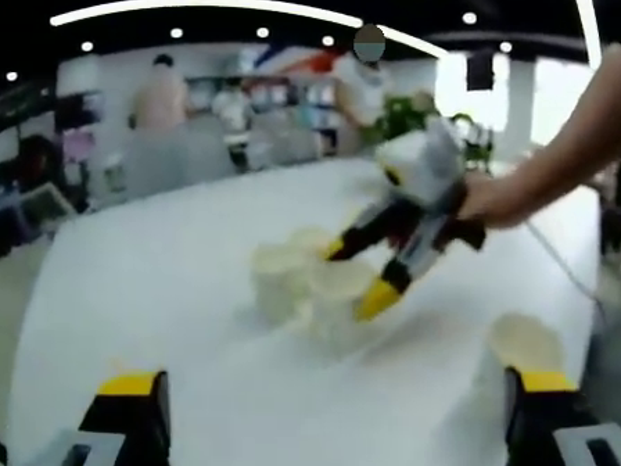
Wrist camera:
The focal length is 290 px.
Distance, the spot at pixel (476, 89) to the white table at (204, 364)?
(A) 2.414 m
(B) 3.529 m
A
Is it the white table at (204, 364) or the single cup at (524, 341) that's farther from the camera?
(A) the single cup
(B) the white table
B
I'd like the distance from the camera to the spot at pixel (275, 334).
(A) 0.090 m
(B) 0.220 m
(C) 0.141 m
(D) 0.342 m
D
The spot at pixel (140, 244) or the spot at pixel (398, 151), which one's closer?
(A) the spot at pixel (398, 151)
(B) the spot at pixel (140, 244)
A
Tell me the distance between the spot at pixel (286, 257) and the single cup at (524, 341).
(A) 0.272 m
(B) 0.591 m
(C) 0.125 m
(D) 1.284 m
A
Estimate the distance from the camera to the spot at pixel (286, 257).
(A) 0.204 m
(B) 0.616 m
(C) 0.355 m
C
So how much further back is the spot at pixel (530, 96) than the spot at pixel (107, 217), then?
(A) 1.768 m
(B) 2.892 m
B
